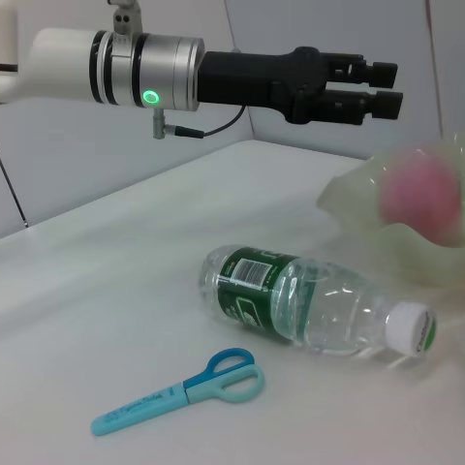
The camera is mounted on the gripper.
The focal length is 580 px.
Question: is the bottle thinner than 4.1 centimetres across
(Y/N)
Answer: N

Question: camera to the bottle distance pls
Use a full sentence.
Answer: The bottle sits 39.5 centimetres from the camera.

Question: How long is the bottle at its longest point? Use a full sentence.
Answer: End to end, the bottle spans about 17.9 centimetres.

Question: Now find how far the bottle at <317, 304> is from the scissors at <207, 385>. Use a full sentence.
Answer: Taking depth into account, the scissors at <207, 385> and the bottle at <317, 304> are 9.3 centimetres apart.

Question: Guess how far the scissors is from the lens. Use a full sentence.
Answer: The range from the camera to the scissors is 40.7 centimetres.

